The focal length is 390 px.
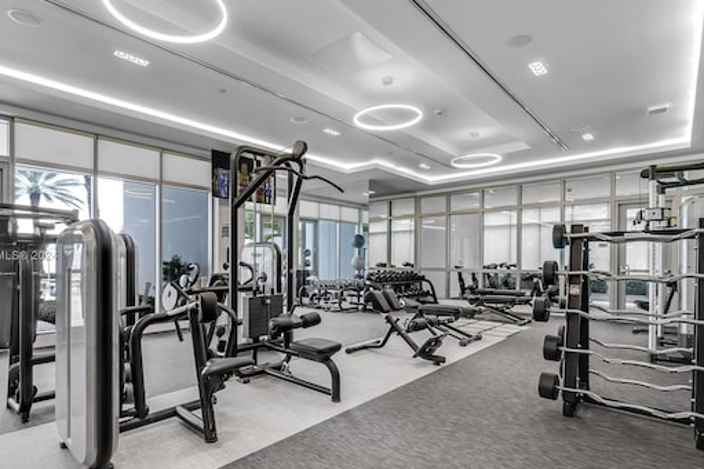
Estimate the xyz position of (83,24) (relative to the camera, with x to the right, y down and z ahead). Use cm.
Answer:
(-269, -209, 377)

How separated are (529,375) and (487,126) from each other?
5.12 m

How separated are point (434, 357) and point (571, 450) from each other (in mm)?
2074

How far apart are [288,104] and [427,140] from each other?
3.54m

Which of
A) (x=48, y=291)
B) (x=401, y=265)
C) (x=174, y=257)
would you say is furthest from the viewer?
(x=401, y=265)

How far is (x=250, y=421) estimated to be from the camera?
9.32 ft

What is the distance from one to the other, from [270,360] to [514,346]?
347 centimetres

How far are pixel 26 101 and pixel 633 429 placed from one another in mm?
7579

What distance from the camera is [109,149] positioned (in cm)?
627

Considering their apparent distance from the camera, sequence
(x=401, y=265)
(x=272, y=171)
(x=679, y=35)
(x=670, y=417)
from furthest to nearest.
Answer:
(x=401, y=265) > (x=679, y=35) > (x=272, y=171) > (x=670, y=417)

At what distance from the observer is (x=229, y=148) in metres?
7.76

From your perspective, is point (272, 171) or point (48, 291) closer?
point (272, 171)

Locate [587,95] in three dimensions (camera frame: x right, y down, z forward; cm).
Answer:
(335, -197, 595)

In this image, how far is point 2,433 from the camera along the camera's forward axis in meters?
2.50

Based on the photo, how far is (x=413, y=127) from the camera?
775 centimetres

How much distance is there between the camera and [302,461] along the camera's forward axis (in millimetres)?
2299

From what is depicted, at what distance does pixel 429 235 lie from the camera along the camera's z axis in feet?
41.7

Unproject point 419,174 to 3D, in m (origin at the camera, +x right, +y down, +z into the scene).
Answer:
(1.85, -1.66, 11.16)

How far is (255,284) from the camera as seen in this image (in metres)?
4.01

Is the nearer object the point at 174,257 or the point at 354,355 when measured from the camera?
the point at 354,355

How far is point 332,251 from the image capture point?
1420cm

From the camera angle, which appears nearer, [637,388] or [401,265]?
[637,388]

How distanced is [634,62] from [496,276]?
6.93 meters
